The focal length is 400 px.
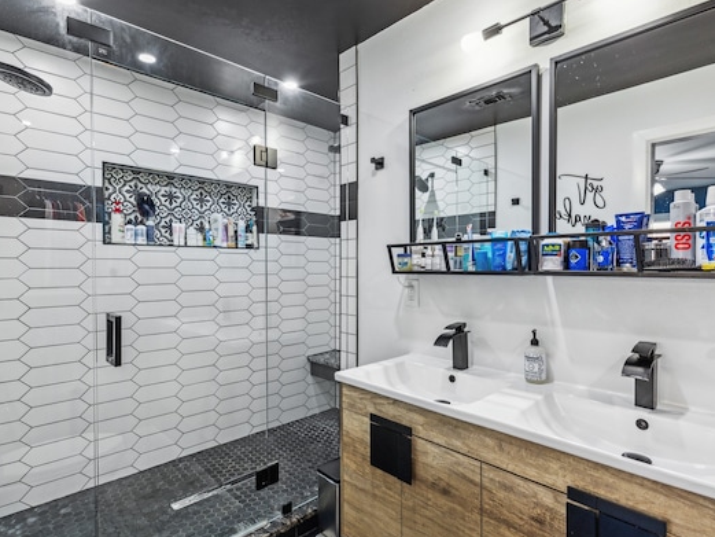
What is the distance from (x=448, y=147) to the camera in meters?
1.78

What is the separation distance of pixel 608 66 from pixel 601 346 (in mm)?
937

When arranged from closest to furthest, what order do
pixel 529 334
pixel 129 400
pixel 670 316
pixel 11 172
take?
pixel 670 316 < pixel 529 334 < pixel 11 172 < pixel 129 400

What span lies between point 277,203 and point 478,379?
6.10 ft

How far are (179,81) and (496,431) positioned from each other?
2.42 metres

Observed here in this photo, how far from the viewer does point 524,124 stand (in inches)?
60.3

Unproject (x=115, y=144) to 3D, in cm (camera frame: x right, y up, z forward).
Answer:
(-136, 70, 227)

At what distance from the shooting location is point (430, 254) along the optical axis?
1749 millimetres

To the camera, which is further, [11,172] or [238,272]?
[238,272]

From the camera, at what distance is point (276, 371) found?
2873 mm

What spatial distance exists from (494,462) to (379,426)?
47 cm

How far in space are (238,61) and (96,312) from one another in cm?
162

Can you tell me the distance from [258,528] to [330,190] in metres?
2.20

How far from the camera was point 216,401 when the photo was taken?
2.69 meters

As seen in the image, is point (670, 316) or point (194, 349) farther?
point (194, 349)

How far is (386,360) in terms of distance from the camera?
1.96 metres

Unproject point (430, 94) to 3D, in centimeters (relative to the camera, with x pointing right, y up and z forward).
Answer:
(34, 81, 186)

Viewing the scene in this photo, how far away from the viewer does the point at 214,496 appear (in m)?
2.16

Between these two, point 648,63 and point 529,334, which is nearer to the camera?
point 648,63

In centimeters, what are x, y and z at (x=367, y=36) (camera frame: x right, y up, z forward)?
(5, 124, 214)

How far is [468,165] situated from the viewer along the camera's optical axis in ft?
5.61

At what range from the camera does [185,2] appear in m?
1.83

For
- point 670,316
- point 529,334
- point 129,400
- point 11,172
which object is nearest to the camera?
point 670,316
